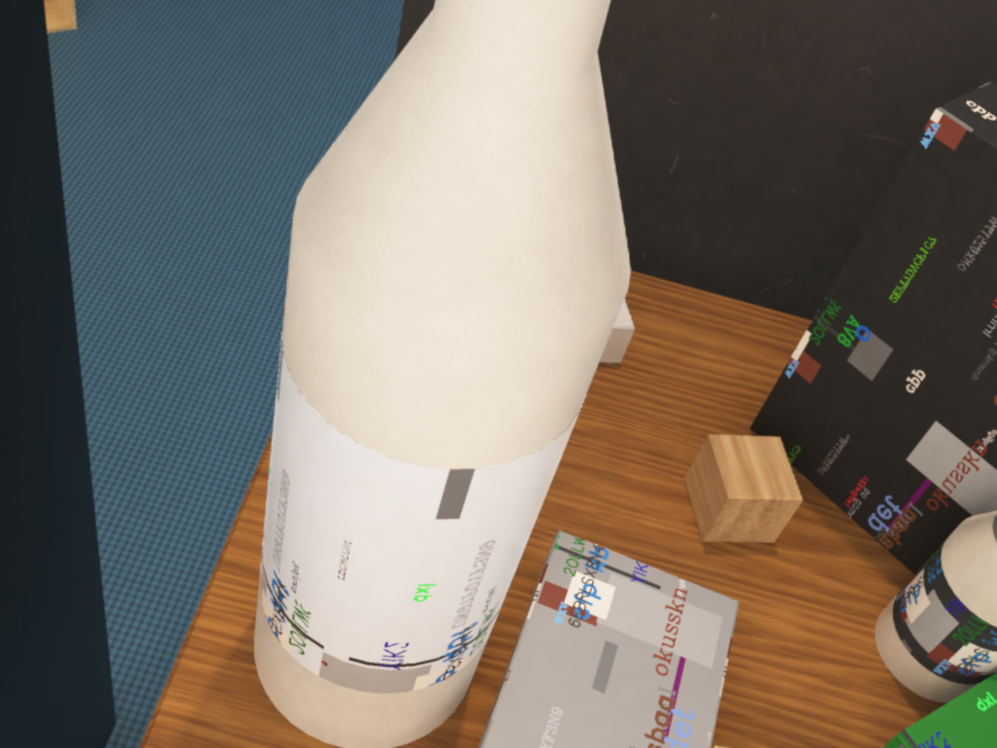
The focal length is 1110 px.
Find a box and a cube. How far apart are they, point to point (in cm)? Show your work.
Box: at (907, 350), depth ~ 41.2 cm
Cube: at (742, 488), depth ~ 42.3 cm
Gap in the image plane ~ 7.9 cm
Depth gap = 42.3 - 41.2 = 1.1 cm
Distance = sqrt(gap in the image plane**2 + depth gap**2) = sqrt(7.9**2 + 1.1**2) = 8.0 cm
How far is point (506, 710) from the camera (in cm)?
35.1
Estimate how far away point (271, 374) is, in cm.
137.4
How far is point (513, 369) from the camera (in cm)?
22.7
